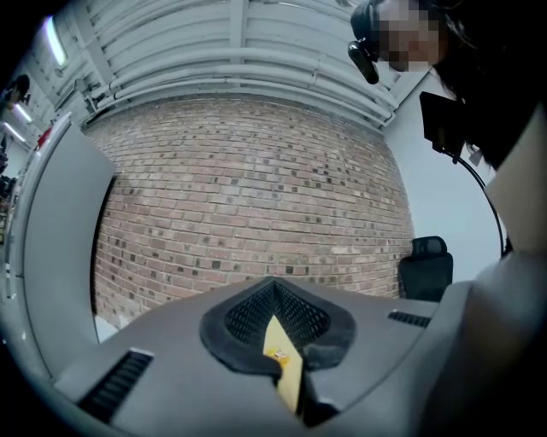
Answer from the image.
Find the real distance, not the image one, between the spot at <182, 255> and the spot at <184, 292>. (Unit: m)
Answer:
0.194 metres
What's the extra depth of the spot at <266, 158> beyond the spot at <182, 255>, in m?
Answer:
0.229 metres
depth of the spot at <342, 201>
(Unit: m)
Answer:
0.814 metres
